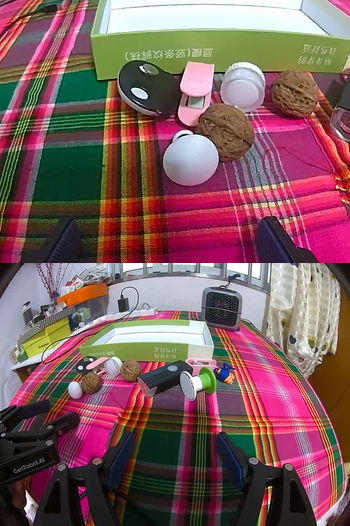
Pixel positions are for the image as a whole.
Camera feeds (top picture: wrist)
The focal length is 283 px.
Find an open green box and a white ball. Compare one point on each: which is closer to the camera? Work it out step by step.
Open green box: at (228, 52), depth ~ 18.4 cm
White ball: at (190, 159), depth ~ 12.3 cm
Comparison: 12.3 < 18.4
Answer: white ball
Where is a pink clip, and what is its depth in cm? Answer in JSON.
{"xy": [196, 93], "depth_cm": 14.7}
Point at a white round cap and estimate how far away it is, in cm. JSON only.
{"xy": [243, 86], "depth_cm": 15.8}
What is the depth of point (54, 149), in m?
0.15
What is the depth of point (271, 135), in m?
0.16
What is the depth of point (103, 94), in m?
0.18
